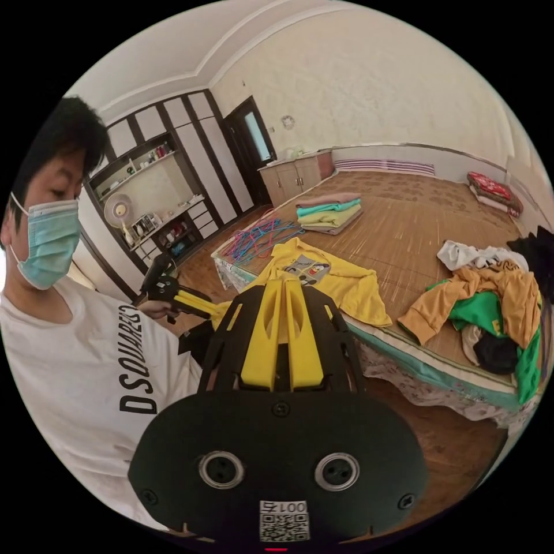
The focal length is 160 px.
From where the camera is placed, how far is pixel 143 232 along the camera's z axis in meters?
2.227

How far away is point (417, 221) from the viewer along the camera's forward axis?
2.377 ft

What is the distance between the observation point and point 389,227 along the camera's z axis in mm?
766

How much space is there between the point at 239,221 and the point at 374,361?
3.771 m

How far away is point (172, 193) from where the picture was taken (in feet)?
9.157

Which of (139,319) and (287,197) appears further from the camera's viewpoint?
(287,197)

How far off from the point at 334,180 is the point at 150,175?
3.529m

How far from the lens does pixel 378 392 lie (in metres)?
0.710

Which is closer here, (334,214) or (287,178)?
(334,214)

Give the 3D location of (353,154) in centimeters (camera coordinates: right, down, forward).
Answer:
(107.5, -179.1, 173.5)

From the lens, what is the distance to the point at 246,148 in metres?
2.851

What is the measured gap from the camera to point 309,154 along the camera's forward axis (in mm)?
1919

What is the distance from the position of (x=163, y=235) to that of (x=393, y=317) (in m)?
3.750

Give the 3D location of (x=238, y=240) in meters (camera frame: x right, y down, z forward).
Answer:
(-0.288, -0.306, 1.160)

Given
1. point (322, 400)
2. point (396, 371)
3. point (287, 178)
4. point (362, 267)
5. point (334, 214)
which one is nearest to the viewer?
point (322, 400)

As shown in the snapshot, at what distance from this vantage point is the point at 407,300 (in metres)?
0.451

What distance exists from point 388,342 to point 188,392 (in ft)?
1.770

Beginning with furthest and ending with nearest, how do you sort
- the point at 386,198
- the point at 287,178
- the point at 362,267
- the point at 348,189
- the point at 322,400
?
the point at 287,178 > the point at 348,189 > the point at 386,198 > the point at 362,267 > the point at 322,400

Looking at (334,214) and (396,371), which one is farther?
(334,214)

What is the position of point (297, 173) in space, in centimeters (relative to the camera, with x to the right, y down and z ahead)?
(30.2, -162.5, 213.4)

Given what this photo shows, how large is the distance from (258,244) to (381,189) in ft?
4.122

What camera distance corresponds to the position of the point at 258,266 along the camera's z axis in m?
0.870

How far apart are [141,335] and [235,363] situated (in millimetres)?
360
